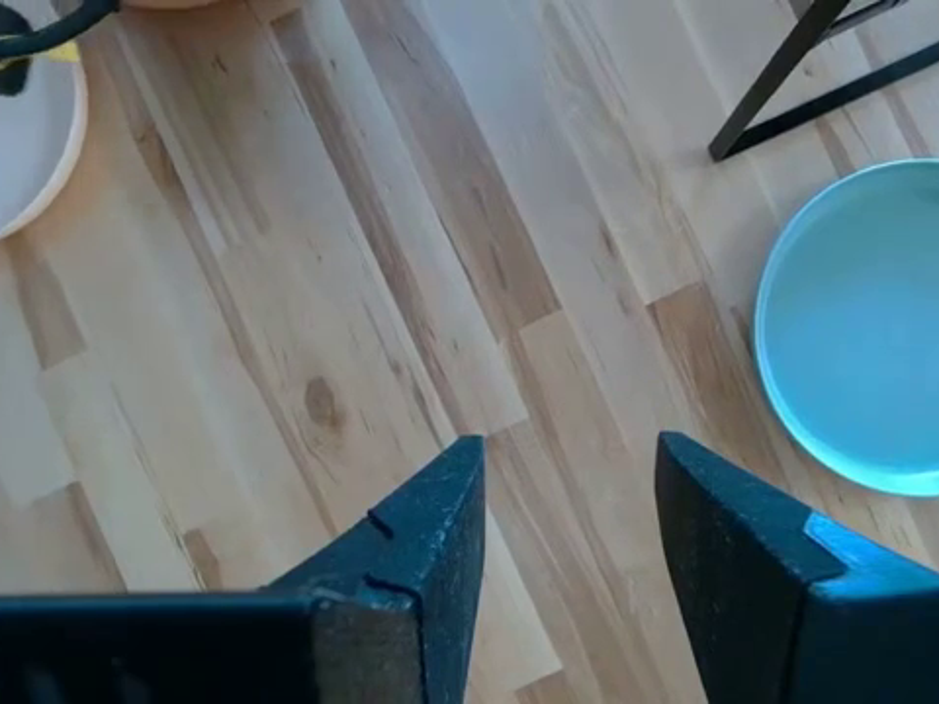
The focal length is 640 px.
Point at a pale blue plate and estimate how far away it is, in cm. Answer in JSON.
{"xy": [922, 321], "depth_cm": 36.9}
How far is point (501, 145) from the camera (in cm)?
37.6
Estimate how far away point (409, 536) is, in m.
0.068
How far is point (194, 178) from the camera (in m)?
0.380
